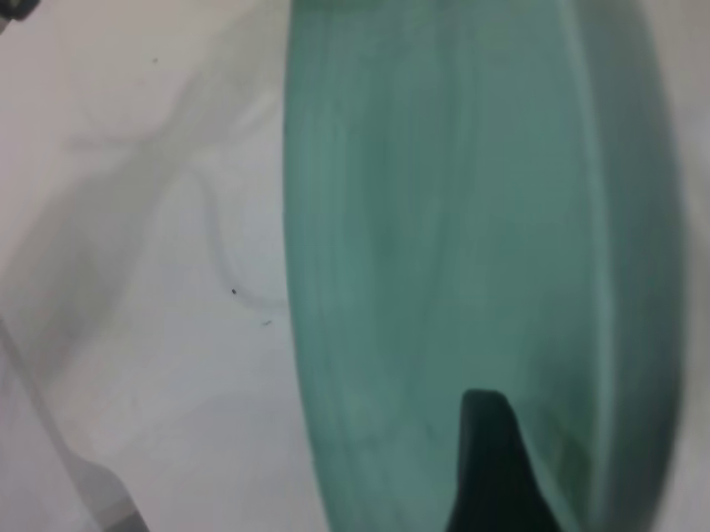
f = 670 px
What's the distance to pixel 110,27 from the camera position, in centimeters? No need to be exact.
Close to 54 cm.
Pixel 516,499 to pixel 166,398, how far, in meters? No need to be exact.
That's roughly 0.35 m.
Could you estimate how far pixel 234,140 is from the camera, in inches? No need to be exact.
Maybe 17 in.
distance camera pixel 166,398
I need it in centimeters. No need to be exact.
The camera is 41 cm from pixel 166,398.
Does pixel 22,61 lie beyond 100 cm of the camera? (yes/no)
no
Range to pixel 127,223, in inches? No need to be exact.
19 in from the camera.
